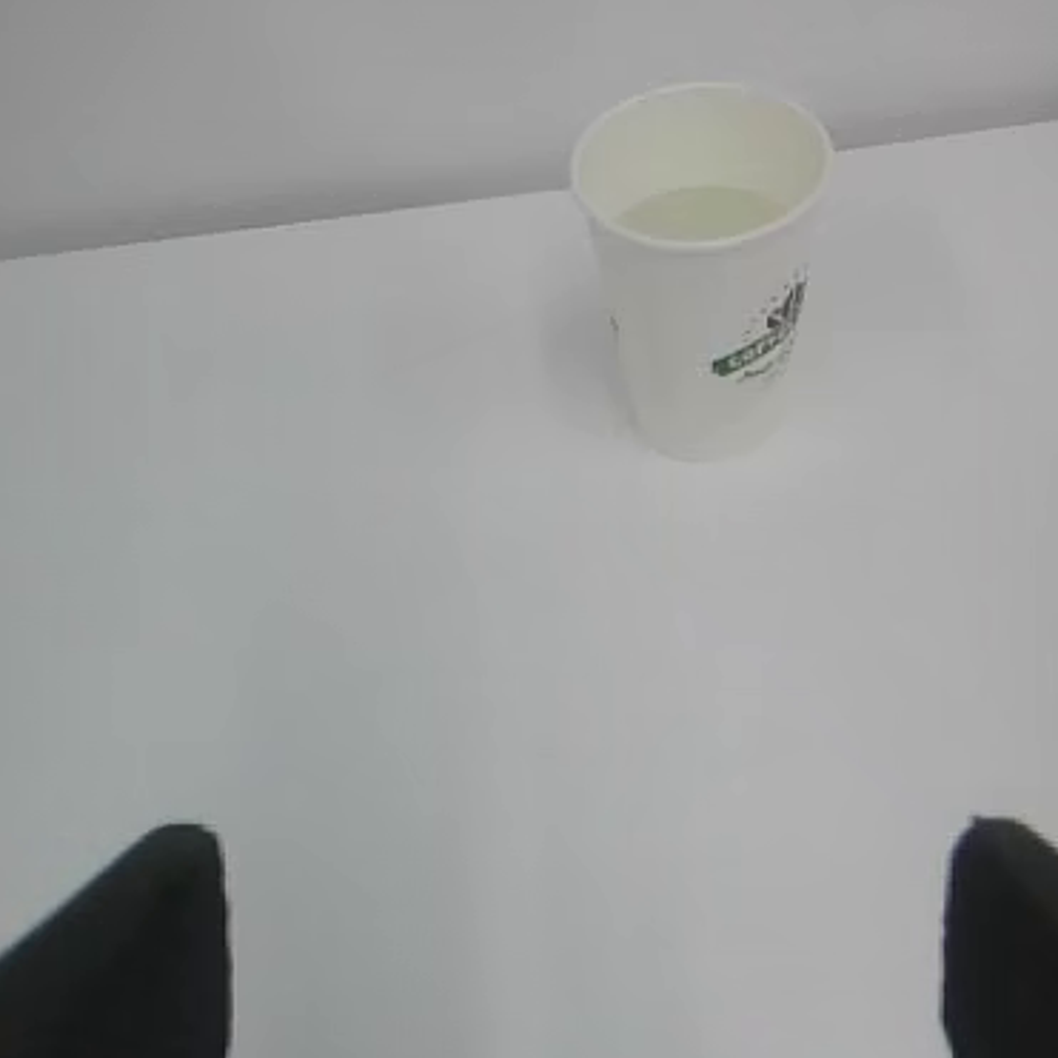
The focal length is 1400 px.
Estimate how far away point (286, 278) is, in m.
0.63
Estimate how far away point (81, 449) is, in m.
0.58
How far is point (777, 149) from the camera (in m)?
0.49
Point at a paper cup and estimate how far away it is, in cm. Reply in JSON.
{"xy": [705, 272], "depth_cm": 44.7}
